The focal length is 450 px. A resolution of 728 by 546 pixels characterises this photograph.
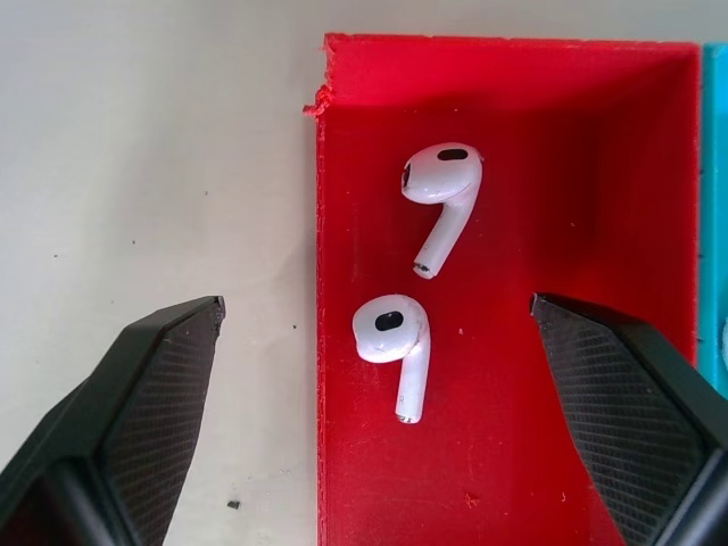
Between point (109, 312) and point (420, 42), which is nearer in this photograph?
point (420, 42)

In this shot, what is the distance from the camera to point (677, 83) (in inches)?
3.68

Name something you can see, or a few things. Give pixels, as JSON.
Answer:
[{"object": "red tray", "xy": [501, 170]}]

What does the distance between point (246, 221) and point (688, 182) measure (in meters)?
0.105

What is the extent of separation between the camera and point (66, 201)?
12.4 centimetres

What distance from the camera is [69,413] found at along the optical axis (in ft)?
0.197

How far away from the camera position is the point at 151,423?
6.7 centimetres

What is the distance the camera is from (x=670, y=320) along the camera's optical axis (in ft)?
0.330

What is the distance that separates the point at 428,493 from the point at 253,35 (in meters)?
0.135

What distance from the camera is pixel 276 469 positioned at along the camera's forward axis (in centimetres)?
12.4

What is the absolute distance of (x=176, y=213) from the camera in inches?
4.89

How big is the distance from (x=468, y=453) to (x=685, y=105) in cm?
9.8

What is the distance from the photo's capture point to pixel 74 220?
124 millimetres

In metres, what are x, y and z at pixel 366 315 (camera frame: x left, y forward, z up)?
(-0.002, 0.116, -0.011)

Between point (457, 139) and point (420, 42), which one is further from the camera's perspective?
point (457, 139)

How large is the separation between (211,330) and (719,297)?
11.0cm

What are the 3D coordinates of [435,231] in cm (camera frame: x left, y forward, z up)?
(-2.0, 11.6, 1.0)
